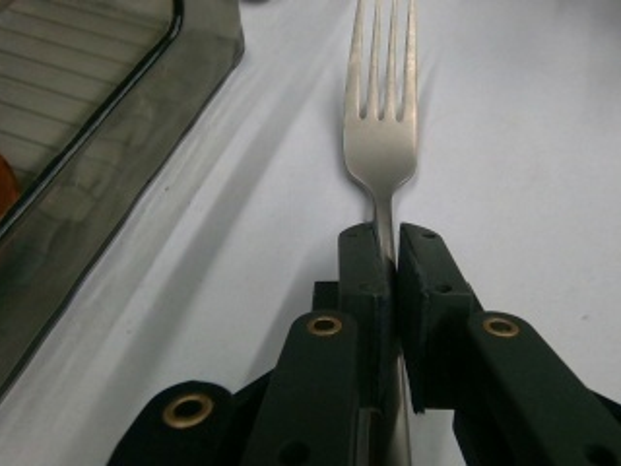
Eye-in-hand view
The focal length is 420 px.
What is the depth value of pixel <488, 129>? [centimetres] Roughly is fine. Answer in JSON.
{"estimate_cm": 14}

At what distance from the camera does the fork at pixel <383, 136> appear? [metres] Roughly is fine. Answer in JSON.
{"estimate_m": 0.13}

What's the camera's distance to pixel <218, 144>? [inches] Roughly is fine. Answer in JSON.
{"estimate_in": 5}

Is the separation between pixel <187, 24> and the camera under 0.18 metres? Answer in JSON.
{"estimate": true}

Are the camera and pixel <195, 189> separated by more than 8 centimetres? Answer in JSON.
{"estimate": true}

